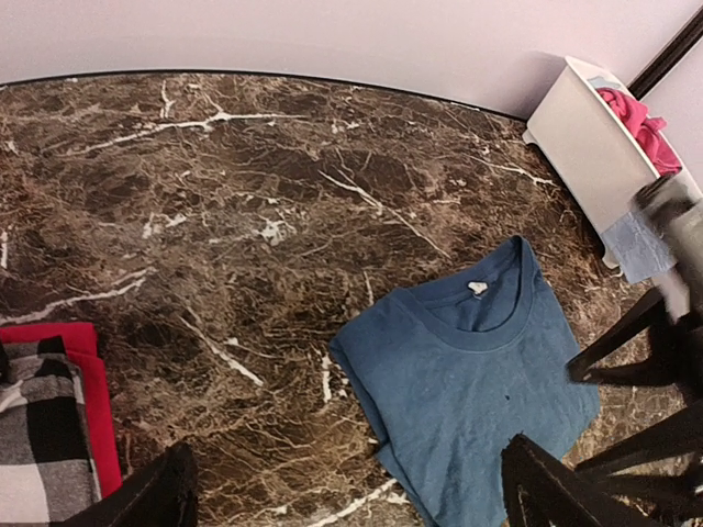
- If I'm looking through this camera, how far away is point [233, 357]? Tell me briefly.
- It's roughly 28.5 cm from the lens.
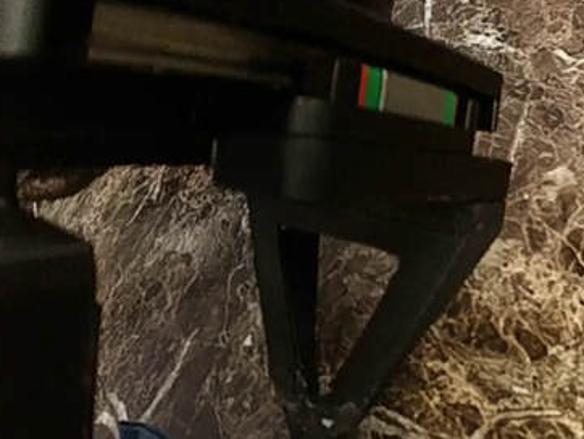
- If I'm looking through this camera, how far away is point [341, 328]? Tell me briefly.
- It's roughly 17.5 cm from the lens.
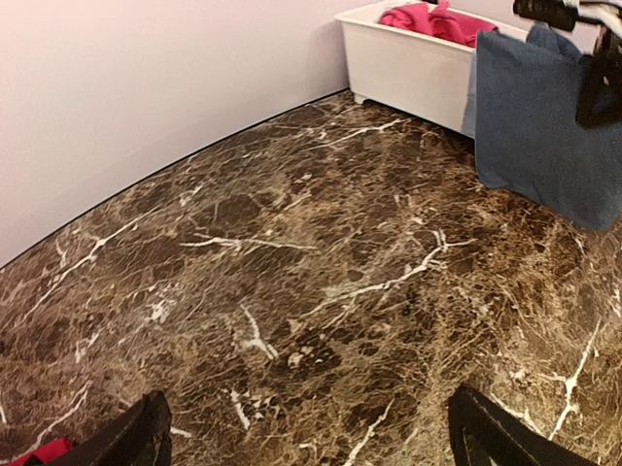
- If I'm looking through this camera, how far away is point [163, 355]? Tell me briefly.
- It's roughly 30.6 cm from the lens.
